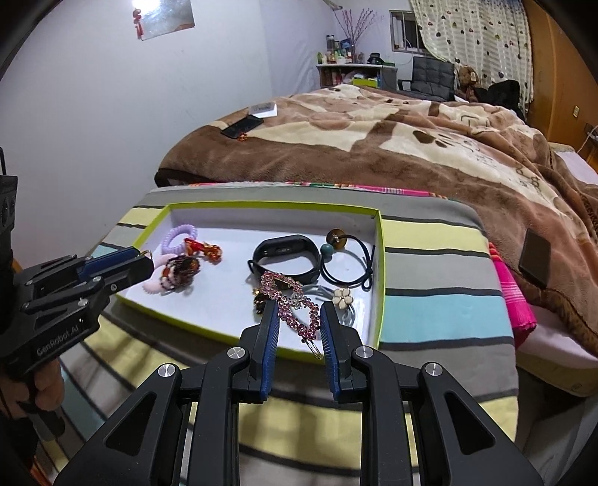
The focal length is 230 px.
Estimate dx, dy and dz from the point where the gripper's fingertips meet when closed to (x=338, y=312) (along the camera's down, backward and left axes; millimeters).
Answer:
(13, -51, -32)

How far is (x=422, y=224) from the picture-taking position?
0.245m

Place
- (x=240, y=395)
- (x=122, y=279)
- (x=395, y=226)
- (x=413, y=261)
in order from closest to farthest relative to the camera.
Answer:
(x=240, y=395)
(x=122, y=279)
(x=413, y=261)
(x=395, y=226)

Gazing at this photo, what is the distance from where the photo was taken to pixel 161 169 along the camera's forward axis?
0.730m

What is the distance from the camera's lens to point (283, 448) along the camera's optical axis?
11.4cm

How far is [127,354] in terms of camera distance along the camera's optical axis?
0.168m

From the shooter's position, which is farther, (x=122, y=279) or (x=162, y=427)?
(x=122, y=279)

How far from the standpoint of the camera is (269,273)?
14.6 cm

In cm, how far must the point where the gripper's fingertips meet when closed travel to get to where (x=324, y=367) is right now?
5.7

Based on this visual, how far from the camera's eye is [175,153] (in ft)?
2.269

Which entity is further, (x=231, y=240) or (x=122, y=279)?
(x=231, y=240)

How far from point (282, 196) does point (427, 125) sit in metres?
0.737

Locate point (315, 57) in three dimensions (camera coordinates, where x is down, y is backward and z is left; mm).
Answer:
(-2031, -1767, -185)

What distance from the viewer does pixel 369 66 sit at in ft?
5.276

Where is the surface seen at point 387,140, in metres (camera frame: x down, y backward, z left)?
(-0.330, -0.589, -0.268)

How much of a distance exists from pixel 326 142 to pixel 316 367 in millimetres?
602

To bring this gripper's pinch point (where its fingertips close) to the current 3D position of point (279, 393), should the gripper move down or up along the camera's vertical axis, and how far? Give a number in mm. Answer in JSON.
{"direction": "down", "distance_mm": 66}

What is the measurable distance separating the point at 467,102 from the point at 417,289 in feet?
7.297

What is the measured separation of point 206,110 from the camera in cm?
132.4

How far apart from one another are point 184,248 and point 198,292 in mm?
72

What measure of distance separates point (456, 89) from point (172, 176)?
2.376 m

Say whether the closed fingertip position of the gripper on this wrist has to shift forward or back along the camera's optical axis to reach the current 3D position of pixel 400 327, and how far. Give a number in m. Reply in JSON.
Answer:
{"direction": "forward", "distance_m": 0.038}

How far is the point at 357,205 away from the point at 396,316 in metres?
0.154

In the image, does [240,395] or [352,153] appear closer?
[240,395]

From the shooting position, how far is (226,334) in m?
0.148

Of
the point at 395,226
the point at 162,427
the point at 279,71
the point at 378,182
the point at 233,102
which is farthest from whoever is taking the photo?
the point at 279,71

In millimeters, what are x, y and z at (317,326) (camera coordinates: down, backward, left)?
(41, -121, -11)
